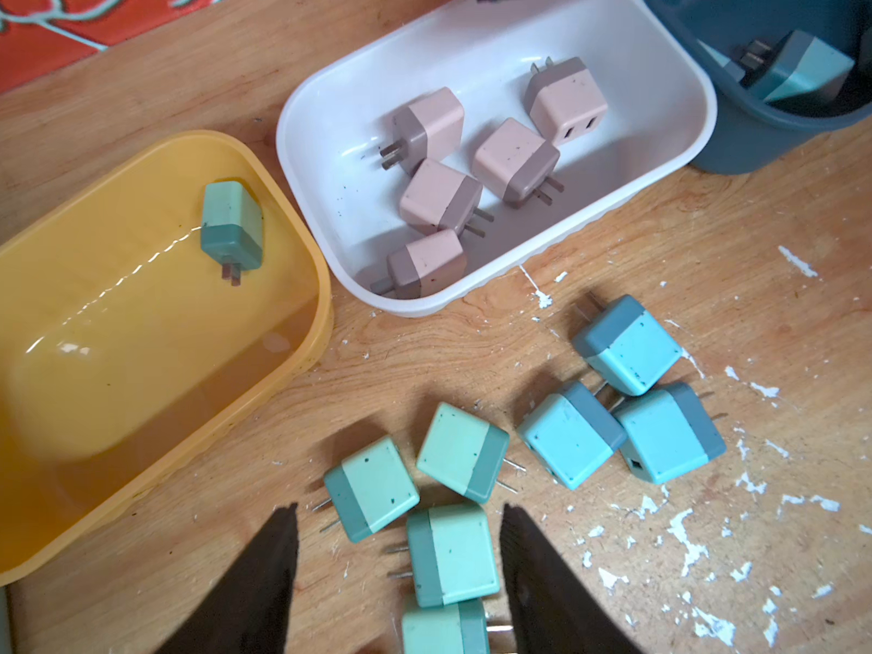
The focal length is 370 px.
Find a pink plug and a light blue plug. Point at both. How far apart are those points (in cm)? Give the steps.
Pink plug: at (429, 121), depth ≈ 24.4 cm
Light blue plug: at (625, 346), depth ≈ 22.0 cm
Offset across the image ≈ 18.0 cm
Depth offset = 24.4 - 22.0 = 2.4 cm
Distance = √(offset across the image² + depth offset²) = √(18.0² + 2.4²) = 18.2 cm
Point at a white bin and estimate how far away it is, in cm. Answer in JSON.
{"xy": [469, 48], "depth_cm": 26.6}
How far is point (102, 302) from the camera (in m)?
0.274
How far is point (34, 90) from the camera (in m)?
0.334
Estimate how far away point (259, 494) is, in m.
0.240
